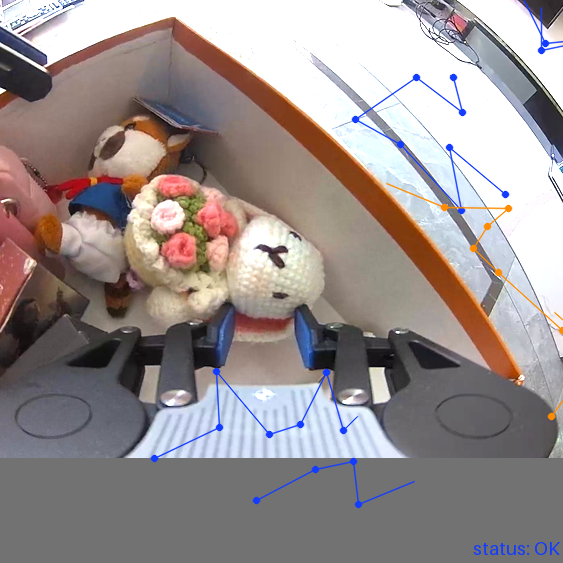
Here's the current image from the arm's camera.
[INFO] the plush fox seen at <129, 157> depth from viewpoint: 156 millimetres.
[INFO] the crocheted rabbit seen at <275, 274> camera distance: 142 millimetres.
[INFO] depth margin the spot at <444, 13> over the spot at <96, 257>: 750 millimetres.
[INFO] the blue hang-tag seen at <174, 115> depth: 177 millimetres.
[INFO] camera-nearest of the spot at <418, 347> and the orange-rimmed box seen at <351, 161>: The spot at <418, 347>.
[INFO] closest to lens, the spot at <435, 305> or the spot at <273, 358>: The spot at <435, 305>.
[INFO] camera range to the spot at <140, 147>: 159 millimetres.
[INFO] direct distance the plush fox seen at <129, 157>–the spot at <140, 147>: 9 millimetres.
